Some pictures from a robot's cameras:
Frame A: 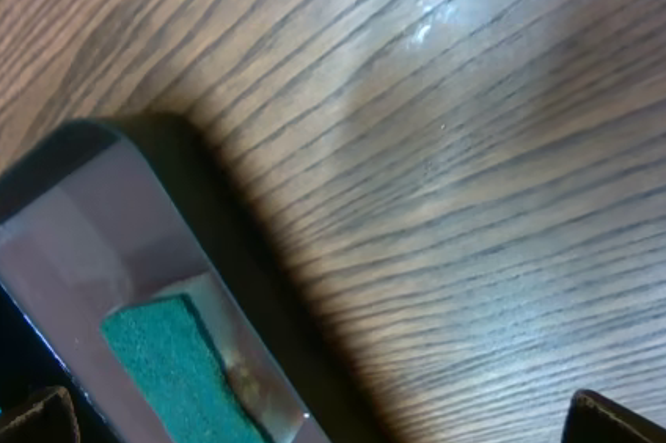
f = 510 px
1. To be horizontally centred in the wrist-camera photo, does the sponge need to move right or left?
Right.
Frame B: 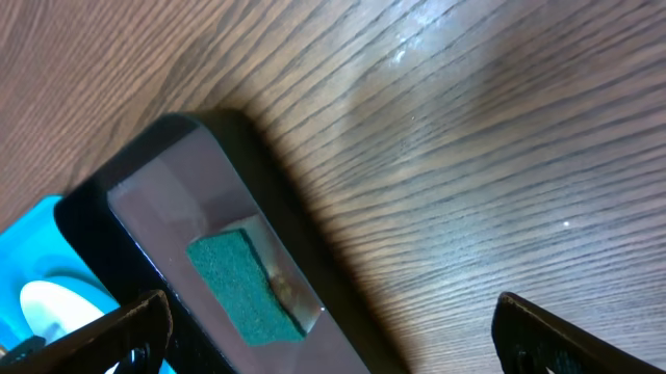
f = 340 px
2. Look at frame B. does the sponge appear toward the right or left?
Left.
